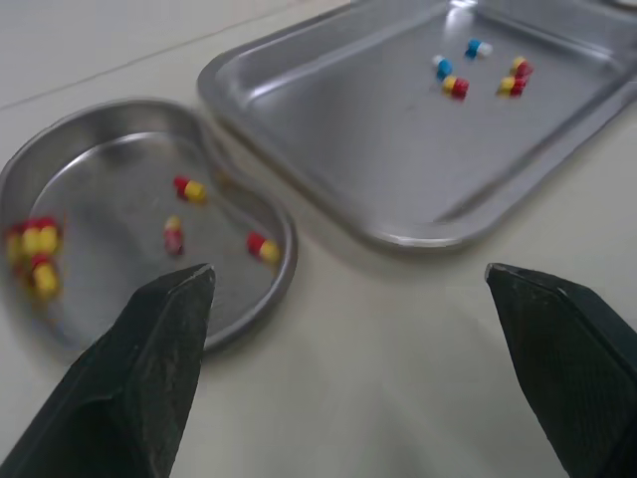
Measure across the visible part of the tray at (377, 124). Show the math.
Real span ≈ 21.5 cm
Endpoints: (226, 124), (604, 124)
Span in the image = 604 − 226 = 378 px
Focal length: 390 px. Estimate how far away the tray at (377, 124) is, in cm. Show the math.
Depth = focal length × real span ÷ span in the image = 390 × 21.5 ÷ 378 = 22.2 cm
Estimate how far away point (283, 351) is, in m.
0.16
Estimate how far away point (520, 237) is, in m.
0.20
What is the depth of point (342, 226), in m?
0.20
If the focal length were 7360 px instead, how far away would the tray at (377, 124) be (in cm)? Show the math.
Depth = focal length × real span ÷ span in the image = 7360 × 21.5 ÷ 378 = 418.6 cm
